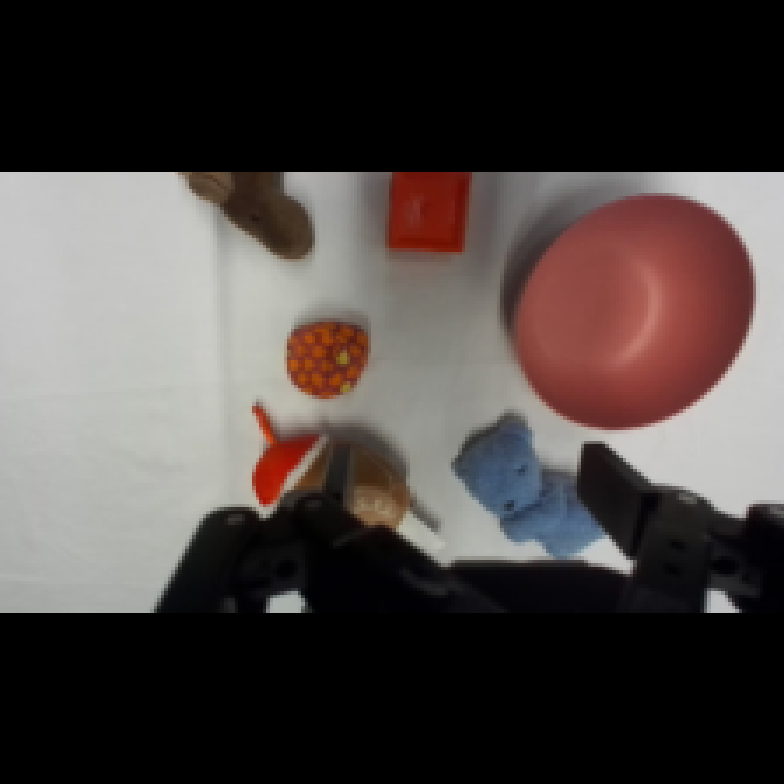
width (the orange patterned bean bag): 6.3 cm
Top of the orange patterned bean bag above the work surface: 4.8 cm
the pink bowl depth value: 36.5 cm
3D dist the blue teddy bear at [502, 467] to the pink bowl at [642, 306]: 18.4 cm
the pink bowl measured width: 16.3 cm
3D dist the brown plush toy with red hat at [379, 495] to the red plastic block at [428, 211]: 22.2 cm
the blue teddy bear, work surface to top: 5.3 cm
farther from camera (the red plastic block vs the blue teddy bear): The blue teddy bear
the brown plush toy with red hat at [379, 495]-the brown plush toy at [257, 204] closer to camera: The brown plush toy
